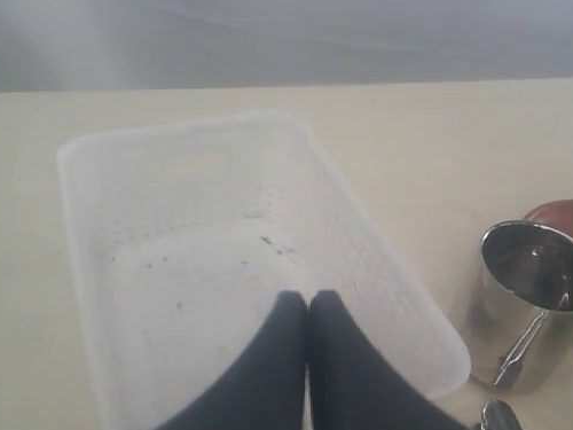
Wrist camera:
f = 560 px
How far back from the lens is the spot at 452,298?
about 38.5 centimeters
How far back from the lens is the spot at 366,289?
about 32.9 centimeters
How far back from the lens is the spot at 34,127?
about 50.7 centimeters
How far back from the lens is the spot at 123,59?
about 78.7 centimeters
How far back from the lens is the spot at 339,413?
about 7.1 centimeters
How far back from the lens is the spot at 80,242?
about 30.5 centimeters
